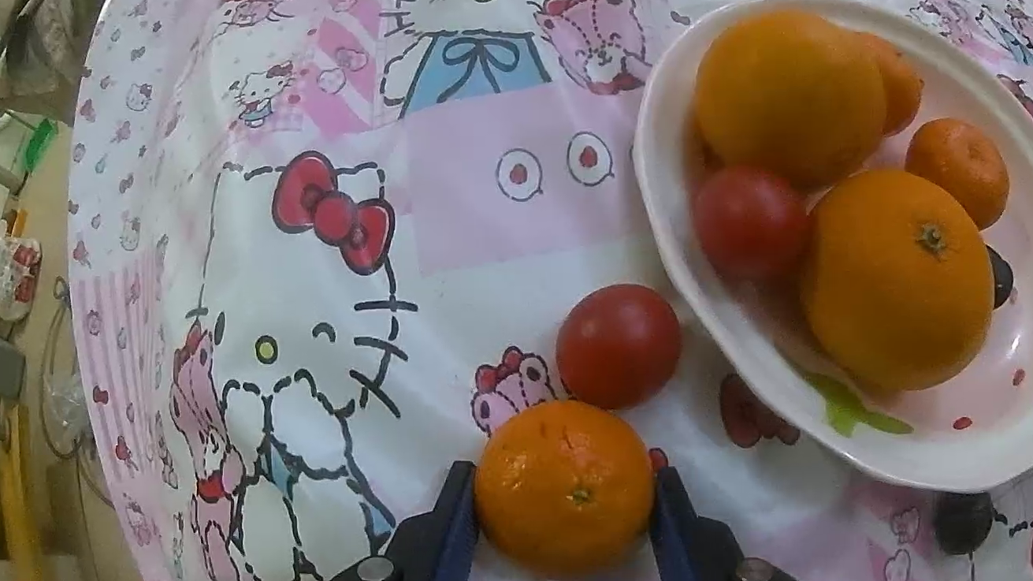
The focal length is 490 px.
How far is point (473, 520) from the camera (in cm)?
10.6
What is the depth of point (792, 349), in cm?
12.6
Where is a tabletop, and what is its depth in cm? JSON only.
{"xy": [466, 181], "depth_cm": 14.0}
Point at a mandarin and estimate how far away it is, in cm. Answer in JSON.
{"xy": [564, 486], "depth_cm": 9.8}
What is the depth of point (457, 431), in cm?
12.5
